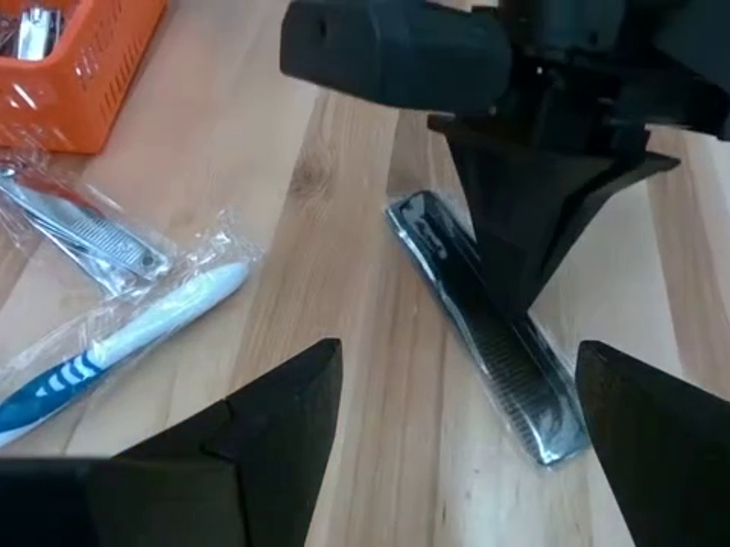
1. depth of the spot at pixel (58, 173)
a: 160 mm b: 225 mm
b
2. What's the 3D distance the spot at pixel (224, 163) to the spot at pixel (58, 173)?
a: 68 mm b: 43 mm
a
3. the depth at the spot at pixel (709, 359)?
a: 189 mm b: 415 mm
a
4. Are the camera and the spot at pixel (330, 75) separated by more than 200 mm?
a: Yes b: No
b
5. In this image, which is closer: the spot at pixel (224, 163) or the spot at pixel (478, 186)?
a: the spot at pixel (224, 163) b: the spot at pixel (478, 186)
b
6. The spot at pixel (333, 102) is how far from the camera?
a: 397 mm b: 169 mm c: 259 mm
c
7. Any idea how far the spot at pixel (709, 359) is from the spot at pixel (330, 75)?
a: 365 mm b: 185 mm
b
8. Estimate depth: the spot at pixel (411, 468).
a: 322 mm b: 165 mm
b
